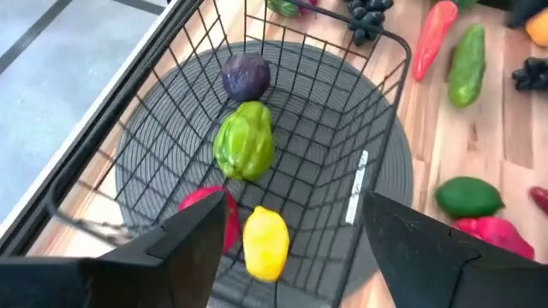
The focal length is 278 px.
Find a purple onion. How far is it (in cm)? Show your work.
Position in the image: (246, 77)
Edges: (222, 81), (270, 72)
Size in the image = sqrt((270 - 222)^2 + (81 - 72)^2) = 49 px
True size ≈ 6.0 cm
Depth = focal length * true size / size in the image = 278 * 6.0 / 49 = 34.0 cm
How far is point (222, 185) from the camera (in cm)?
33.0
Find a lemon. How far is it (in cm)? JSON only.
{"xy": [266, 244], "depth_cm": 26.5}
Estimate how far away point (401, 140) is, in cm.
36.6
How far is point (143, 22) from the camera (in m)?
1.56
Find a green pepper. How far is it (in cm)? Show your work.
Position in the image: (246, 142)
Edges: (214, 140), (274, 140)
Size in the image = 274 - 214 = 60 px
True size ≈ 6.3 cm
Depth = focal length * true size / size in the image = 278 * 6.3 / 60 = 29.2 cm
